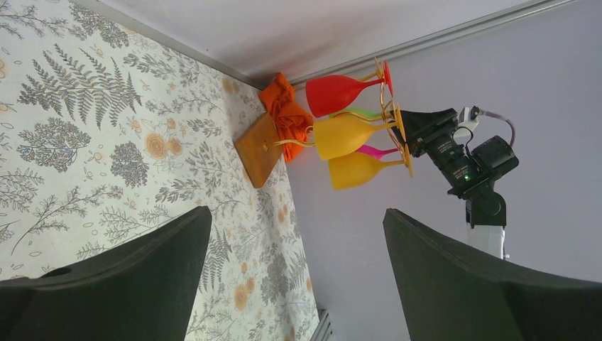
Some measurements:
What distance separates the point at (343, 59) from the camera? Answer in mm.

Approx. 880 mm

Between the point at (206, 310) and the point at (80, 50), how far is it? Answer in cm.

Approx. 40 cm

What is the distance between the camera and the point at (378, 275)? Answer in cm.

Approx. 94 cm

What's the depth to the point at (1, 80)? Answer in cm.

Approx. 29 cm

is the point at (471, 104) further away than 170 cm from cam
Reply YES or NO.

NO

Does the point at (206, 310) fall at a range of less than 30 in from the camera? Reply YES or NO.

YES

